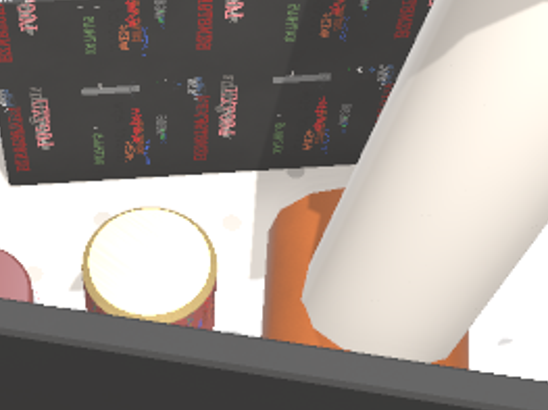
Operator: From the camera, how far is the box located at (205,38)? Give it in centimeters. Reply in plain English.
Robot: The distance between the lens and the box located at (205,38) is 76.9 centimeters.
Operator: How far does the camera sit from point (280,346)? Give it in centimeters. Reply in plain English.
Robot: Measured from the camera, point (280,346) is 26.5 centimeters away.
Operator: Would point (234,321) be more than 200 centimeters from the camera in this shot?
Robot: No
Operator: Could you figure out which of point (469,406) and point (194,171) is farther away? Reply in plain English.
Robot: Of point (469,406) and point (194,171), the one farther from the camera is point (194,171).
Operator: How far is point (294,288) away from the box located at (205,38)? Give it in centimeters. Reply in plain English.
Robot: The Euclidean distance from point (294,288) to the box located at (205,38) measures 20.8 centimeters.
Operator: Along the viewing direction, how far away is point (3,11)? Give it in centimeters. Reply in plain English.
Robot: The z-distance from the camera to point (3,11) is 72.7 centimeters.
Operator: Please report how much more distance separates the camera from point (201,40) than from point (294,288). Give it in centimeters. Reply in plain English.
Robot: The offset in depth of point (201,40) relative to point (294,288) is 15.3 centimeters.
